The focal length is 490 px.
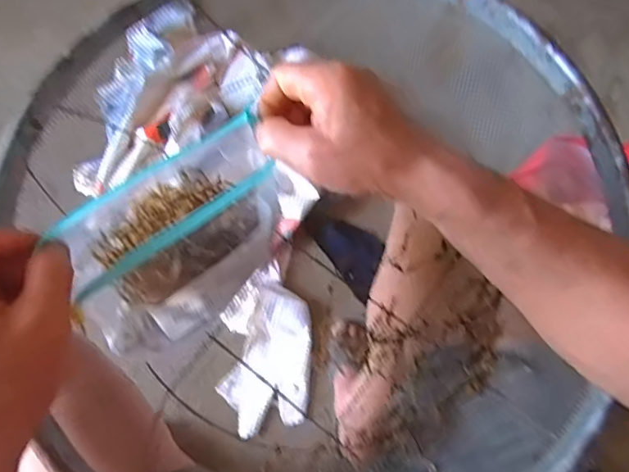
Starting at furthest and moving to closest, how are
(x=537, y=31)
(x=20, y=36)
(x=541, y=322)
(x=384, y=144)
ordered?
(x=20, y=36) → (x=537, y=31) → (x=541, y=322) → (x=384, y=144)

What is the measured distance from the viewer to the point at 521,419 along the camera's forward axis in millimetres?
400

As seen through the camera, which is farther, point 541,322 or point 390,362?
point 390,362

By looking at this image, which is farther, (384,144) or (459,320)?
(459,320)

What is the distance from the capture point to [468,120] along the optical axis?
522 mm

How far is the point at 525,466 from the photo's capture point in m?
0.380

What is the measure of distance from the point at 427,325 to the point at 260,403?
0.468 m

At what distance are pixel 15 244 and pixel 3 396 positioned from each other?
0.091 meters

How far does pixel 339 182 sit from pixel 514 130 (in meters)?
0.276

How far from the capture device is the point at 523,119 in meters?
0.468

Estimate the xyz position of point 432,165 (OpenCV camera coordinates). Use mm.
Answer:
(68, -40, 280)

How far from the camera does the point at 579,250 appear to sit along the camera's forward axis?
28.1 centimetres

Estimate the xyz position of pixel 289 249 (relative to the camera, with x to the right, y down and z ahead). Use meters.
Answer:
(-0.051, 0.027, 0.988)

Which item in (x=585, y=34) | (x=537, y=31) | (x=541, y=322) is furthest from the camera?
(x=585, y=34)

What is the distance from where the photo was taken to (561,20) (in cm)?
139.6

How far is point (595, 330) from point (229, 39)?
104.4 cm

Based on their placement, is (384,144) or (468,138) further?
(468,138)

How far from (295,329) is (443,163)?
643mm

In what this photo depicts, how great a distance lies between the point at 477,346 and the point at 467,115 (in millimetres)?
243

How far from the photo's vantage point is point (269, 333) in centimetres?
87.9

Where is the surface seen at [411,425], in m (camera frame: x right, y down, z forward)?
(0.083, 0.163, 0.416)

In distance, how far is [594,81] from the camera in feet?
4.213

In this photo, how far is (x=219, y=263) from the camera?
13.85 inches
